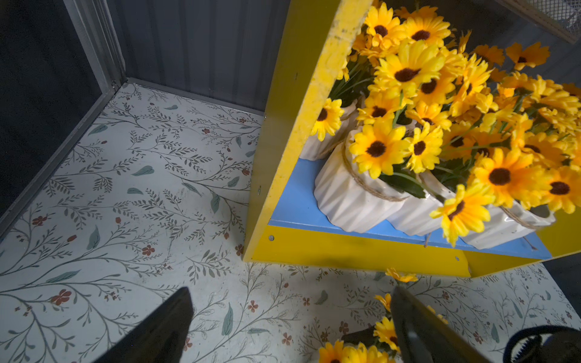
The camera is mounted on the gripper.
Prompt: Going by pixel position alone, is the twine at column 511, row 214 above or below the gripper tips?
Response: The twine at column 511, row 214 appears above the gripper tips in the photo.

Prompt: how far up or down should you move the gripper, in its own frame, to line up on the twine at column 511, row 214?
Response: The gripper's vertical error to the twine at column 511, row 214, expressed in its own frame, is 0.055 meters down.

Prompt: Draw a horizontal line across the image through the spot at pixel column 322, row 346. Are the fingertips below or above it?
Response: In the image, the fingertips are above the spot at pixel column 322, row 346.

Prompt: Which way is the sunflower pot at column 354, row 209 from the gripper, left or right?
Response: It's right for the sunflower pot at column 354, row 209.

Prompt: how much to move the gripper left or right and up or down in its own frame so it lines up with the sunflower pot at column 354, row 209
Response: You'd move 0.065 meters to the right and 0.029 meters down.

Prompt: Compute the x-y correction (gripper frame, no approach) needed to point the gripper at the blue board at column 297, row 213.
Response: To line the gripper up with the blue board at column 297, row 213 in its own frame, it should move 0.008 meters to the right and 0.046 meters down.

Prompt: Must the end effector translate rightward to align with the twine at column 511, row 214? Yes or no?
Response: Yes.

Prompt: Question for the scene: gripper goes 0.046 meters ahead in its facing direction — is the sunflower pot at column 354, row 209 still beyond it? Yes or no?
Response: Yes.

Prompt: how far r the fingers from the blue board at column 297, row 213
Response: Around 0.136 meters, I'd say.

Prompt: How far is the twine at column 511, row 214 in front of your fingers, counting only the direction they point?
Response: That'd be 0.137 meters.

